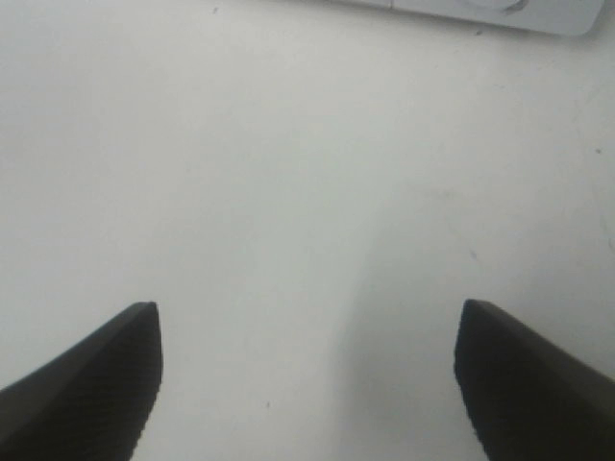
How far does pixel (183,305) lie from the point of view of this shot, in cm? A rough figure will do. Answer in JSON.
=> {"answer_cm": 25}
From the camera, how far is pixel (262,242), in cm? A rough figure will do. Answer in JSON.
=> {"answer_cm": 25}
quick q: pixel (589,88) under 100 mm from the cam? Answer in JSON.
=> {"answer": false}
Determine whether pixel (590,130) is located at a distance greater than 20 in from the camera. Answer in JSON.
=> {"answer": false}
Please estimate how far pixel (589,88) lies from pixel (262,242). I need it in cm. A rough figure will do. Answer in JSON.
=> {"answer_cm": 18}
